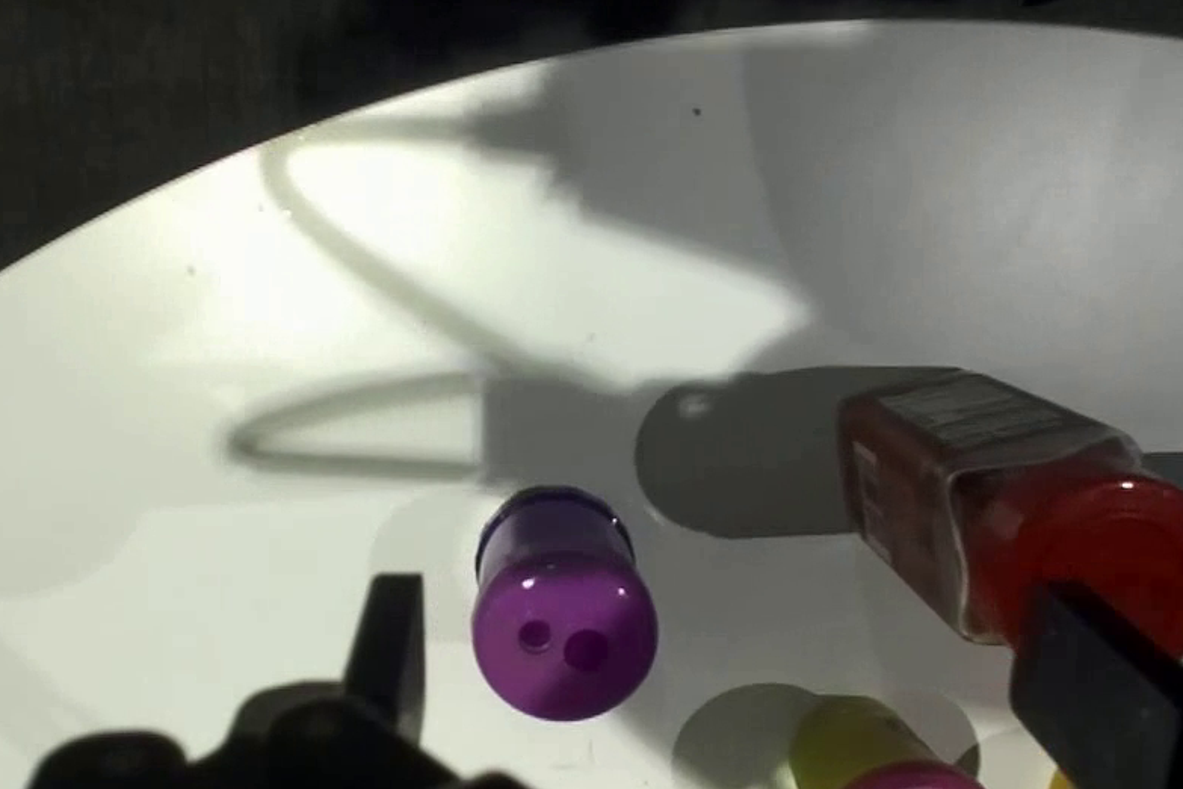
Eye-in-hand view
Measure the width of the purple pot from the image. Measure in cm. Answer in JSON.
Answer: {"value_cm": 4.1}
